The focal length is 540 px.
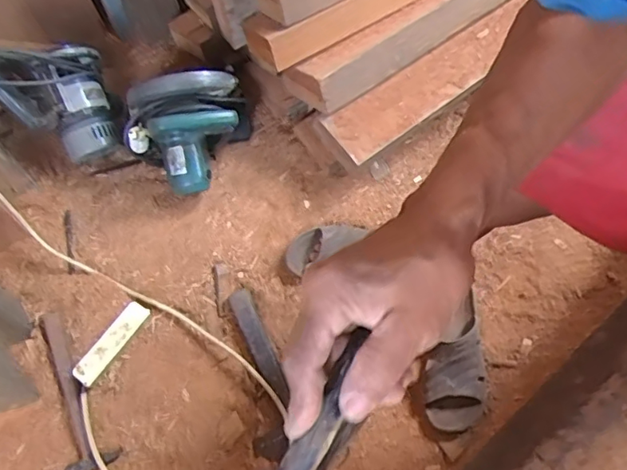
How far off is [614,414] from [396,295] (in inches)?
9.03

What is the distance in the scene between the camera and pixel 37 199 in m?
1.023

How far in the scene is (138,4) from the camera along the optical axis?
1.119 meters

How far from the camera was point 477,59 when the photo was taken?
1.139 metres

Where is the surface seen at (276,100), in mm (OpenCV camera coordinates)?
(-77, -279, 1125)

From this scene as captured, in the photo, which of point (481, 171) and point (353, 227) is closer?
point (481, 171)

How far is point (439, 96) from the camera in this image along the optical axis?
3.570ft

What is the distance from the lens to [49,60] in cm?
92.8

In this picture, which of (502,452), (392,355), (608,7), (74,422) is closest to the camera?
(392,355)

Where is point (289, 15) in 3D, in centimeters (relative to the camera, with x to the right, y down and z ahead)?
(-4.2, -38.0, 94.1)

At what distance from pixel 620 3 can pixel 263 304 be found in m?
0.817

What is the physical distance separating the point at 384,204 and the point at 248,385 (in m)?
0.441

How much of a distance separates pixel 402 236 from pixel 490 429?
0.805m

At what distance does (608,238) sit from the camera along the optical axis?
53.2 cm

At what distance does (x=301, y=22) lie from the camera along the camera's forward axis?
964 mm

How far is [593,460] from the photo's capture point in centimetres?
39.0

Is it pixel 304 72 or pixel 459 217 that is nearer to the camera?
pixel 459 217

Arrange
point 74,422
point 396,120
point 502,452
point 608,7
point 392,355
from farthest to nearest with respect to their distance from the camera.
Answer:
1. point 396,120
2. point 74,422
3. point 502,452
4. point 608,7
5. point 392,355

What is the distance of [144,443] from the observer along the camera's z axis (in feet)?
3.114

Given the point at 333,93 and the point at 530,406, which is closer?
the point at 530,406

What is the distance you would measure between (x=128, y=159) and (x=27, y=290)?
31.6cm

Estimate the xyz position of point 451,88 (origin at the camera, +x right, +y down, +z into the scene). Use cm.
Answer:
(27.6, -29.5, 109.6)

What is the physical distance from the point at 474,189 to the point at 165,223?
83.2 centimetres
